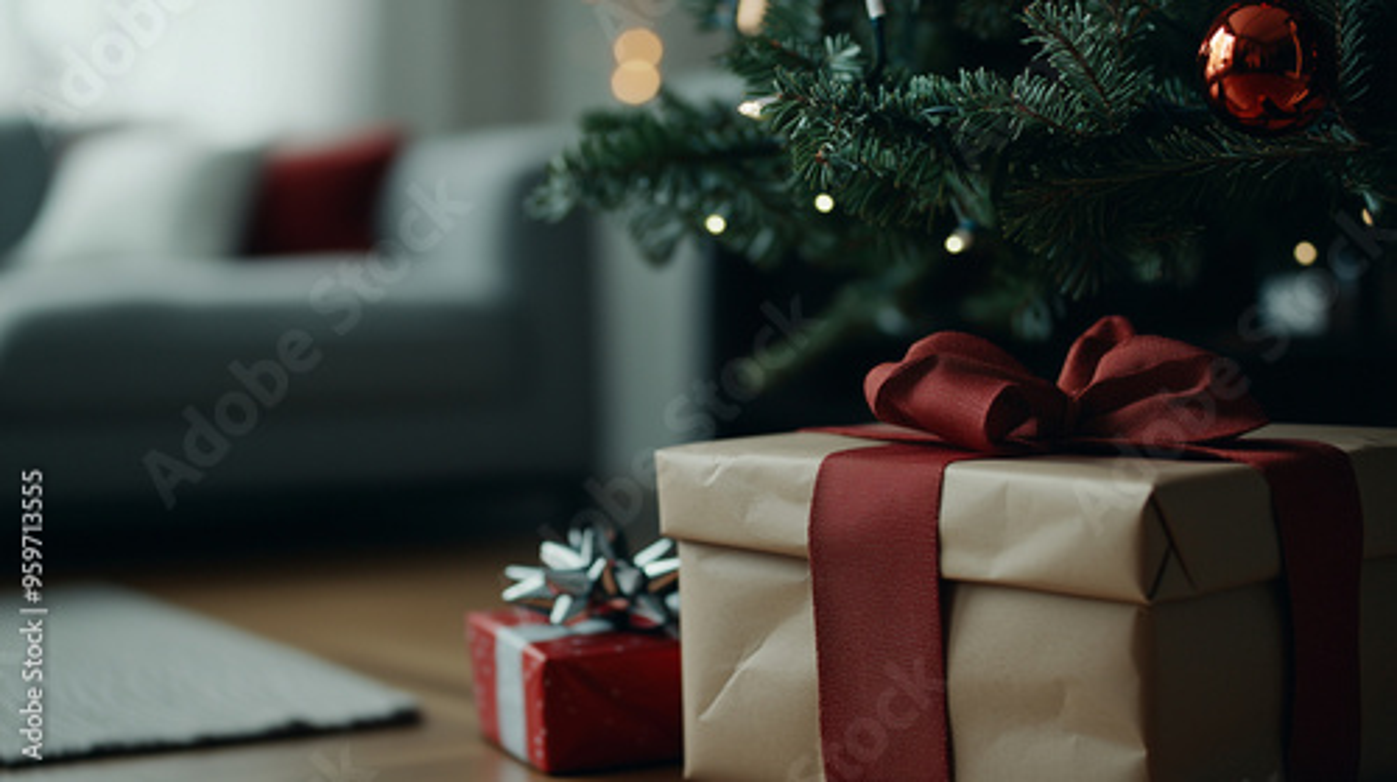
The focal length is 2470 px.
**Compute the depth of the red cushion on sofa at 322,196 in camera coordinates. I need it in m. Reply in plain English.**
4.34 m, roughly.

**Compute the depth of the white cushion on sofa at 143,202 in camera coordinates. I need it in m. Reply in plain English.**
4.28 m, roughly.

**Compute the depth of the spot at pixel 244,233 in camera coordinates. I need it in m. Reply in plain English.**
4.40 m, roughly.

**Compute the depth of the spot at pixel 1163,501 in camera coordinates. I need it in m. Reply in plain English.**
1.81 m, roughly.

